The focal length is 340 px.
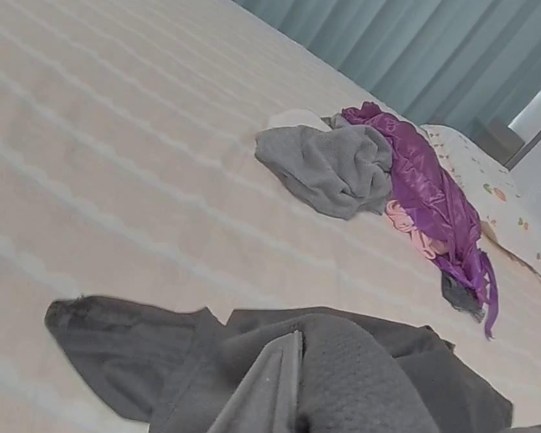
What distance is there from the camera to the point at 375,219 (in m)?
0.544

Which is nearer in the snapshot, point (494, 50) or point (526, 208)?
point (526, 208)

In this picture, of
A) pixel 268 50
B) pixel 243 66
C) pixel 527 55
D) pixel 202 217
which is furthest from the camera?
pixel 527 55

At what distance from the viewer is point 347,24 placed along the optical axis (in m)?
1.396

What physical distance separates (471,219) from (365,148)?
269mm

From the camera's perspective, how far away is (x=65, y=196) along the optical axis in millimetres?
282

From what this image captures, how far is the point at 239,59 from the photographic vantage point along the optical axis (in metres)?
0.734

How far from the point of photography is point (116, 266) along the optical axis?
270 millimetres

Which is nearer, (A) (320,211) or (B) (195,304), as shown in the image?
(B) (195,304)

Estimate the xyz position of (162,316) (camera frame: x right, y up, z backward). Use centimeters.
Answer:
(-8.2, -7.6, -24.9)

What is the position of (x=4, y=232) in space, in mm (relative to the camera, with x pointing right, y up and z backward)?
(-210, -18, -231)

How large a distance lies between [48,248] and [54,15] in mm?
440

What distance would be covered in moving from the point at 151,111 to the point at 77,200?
0.622ft

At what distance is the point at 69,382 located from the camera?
196 millimetres

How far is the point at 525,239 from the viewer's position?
786 millimetres

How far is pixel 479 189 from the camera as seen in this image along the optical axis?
806 millimetres

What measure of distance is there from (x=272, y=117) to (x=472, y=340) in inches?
19.02

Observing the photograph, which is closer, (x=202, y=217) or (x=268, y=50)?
(x=202, y=217)

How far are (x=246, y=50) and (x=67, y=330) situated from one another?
0.784m

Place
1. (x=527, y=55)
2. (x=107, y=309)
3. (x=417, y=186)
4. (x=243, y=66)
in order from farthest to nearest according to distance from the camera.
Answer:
(x=527, y=55)
(x=243, y=66)
(x=417, y=186)
(x=107, y=309)

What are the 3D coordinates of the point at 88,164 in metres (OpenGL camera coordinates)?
(-0.184, 0.048, -0.316)

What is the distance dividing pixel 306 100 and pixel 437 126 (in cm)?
78.9

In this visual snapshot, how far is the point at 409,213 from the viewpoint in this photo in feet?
1.882
